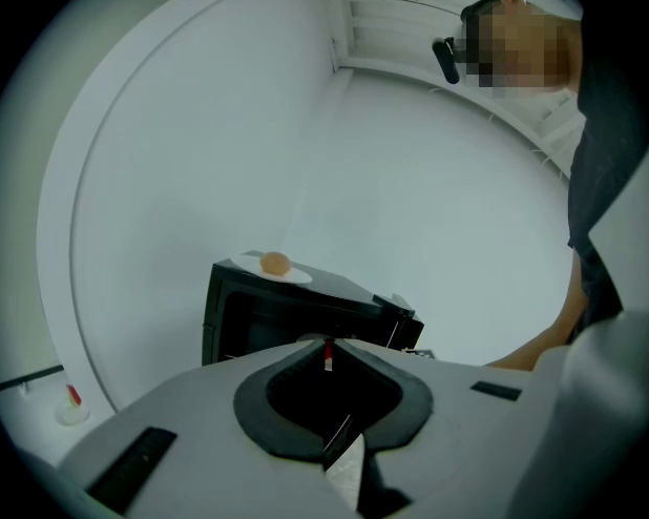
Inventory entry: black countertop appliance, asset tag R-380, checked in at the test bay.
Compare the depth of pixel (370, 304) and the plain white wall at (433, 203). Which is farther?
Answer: plain white wall at (433, 203)
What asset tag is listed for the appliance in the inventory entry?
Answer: Asset tag R-380
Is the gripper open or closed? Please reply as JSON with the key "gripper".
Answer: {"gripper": "closed"}
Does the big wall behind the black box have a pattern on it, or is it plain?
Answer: The wall is plain, with no pattern on it.
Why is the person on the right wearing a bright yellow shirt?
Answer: The person's shirt is actually dark, not bright yellow.
